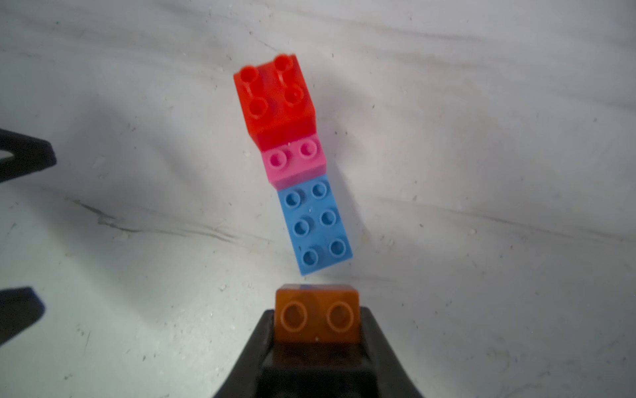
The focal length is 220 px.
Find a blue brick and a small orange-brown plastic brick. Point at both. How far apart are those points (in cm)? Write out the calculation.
Blue brick: pixel (308, 202), depth ~ 13.1 cm
Small orange-brown plastic brick: pixel (316, 312), depth ~ 8.0 cm
Gap in the image plane ~ 3.6 cm
Depth gap = 13.1 - 8.0 = 5.1 cm
Total distance = sqrt(gap in the image plane**2 + depth gap**2) = sqrt(3.6**2 + 5.1**2) = 6.2 cm
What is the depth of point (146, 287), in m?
0.143
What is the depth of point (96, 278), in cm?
14.4
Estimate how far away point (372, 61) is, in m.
0.171
